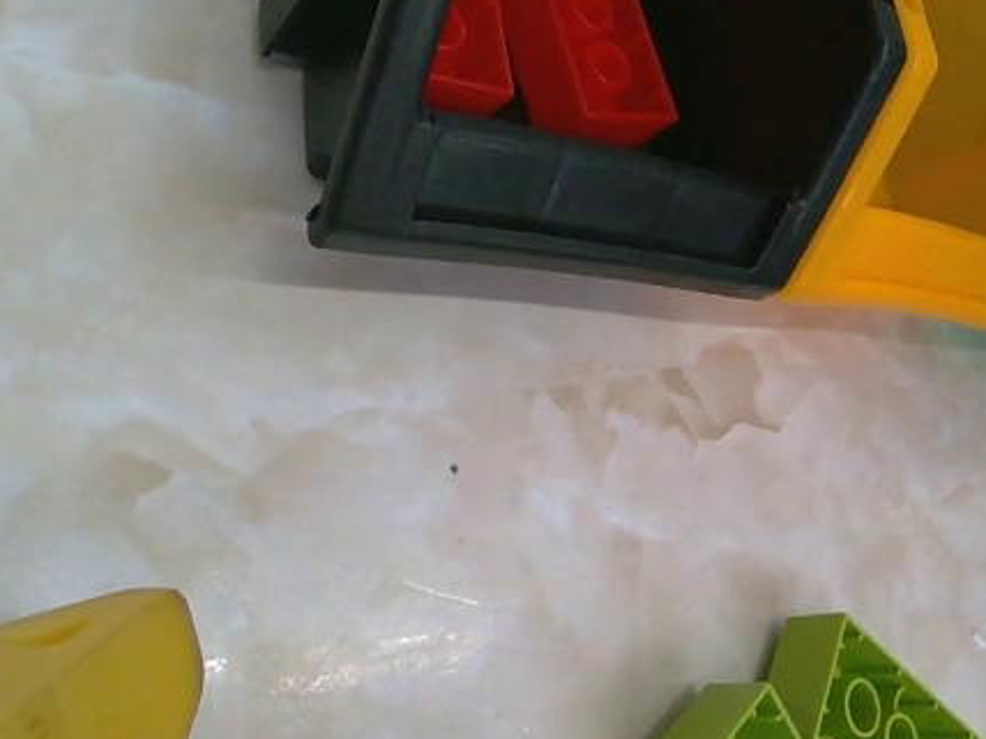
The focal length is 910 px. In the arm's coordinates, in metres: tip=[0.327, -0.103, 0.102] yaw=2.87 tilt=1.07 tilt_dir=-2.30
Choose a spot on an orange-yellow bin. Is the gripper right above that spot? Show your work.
Orange-yellow bin: at (982, 171)
Going straight down, the gripper lands at: (274, 682)
Gap right in the picture ≈ 0.200 m
Gap up in the picture ≈ 0.169 m
Picture right, in the arm's axes = (cos(yaw), sin(yaw)) = (cos(2.87), sin(2.87)) = (-0.963, 0.268)
Picture up, in the arm's axes = (-sin(yaw), cos(yaw)) = (-0.268, -0.963)
Move = gap right × picture right + gap up × picture up = 0.200 × (-0.963, 0.268) + 0.169 × (-0.268, -0.963) = (-0.238, -0.109) m
Target = tip + move = (0.327, -0.103) + (-0.238, -0.109) = (0.089, -0.212) m
Distance to move = √((-0.238)² + (-0.109)²) = 0.262 m
Lined up (within 0.02 m)? 0.262 ≥ 0.02, so no
